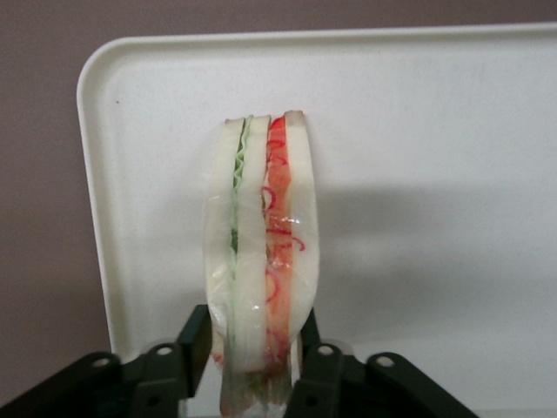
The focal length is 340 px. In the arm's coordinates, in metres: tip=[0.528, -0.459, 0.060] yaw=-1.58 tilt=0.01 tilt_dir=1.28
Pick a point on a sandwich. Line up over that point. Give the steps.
Sandwich: at (261, 252)
Going straight down, the gripper lands at: (255, 321)
Error right in the picture ~ 0.006 m
Error up in the picture ~ 0.041 m
Picture right, in the arm's axes = (cos(yaw), sin(yaw)) = (cos(-1.58), sin(-1.58)) = (-0.009, -1.000)
Picture up, in the arm's axes = (-sin(yaw), cos(yaw)) = (1.000, -0.009)
Move = error right * picture right + error up * picture up = 0.006 * (-0.009, -1.000) + 0.041 * (1.000, -0.009) = (0.041, -0.006) m
Target = tip + move = (0.528, -0.459) + (0.041, -0.006) = (0.569, -0.465) m
Distance to move = sqrt(0.041**2 + (-0.006)**2) = 0.041 m
Lined up already (within 0.02 m)? 0.041 >= 0.02, so no
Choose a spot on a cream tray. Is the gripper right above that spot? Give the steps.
Cream tray: at (435, 131)
Going straight down, the gripper lands at: (255, 321)
Error right in the picture ~ 0.105 m
Error up in the picture ~ 0.093 m
Picture right, in the arm's axes = (cos(yaw), sin(yaw)) = (cos(-1.58), sin(-1.58)) = (-0.009, -1.000)
Picture up, in the arm's axes = (-sin(yaw), cos(yaw)) = (1.000, -0.009)
Move = error right * picture right + error up * picture up = 0.105 * (-0.009, -1.000) + 0.093 * (1.000, -0.009) = (0.092, -0.106) m
Target = tip + move = (0.528, -0.459) + (0.092, -0.106) = (0.620, -0.565) m
Distance to move = sqrt(0.092**2 + (-0.106)**2) = 0.140 m
Lined up (within 0.02 m)? 0.140 >= 0.02, so no
